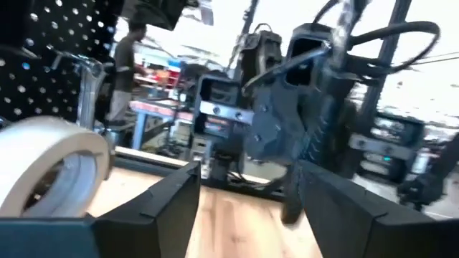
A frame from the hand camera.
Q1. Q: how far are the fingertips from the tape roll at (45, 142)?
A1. approximately 15.7 centimeters

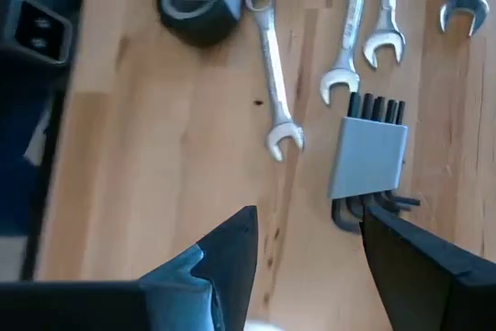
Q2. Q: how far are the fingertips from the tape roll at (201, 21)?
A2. approximately 18.3 centimeters

